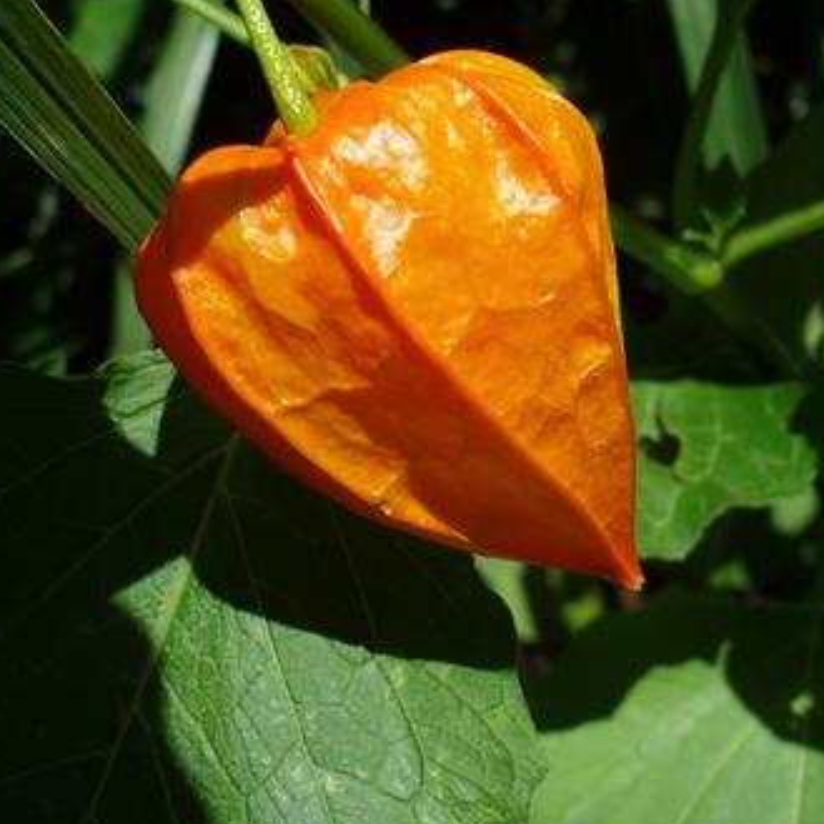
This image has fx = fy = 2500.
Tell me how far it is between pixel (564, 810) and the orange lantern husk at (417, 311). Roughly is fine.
11 cm
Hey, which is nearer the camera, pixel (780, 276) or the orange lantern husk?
the orange lantern husk
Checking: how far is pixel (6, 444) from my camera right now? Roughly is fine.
26 cm
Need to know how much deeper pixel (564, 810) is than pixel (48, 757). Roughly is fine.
7 cm
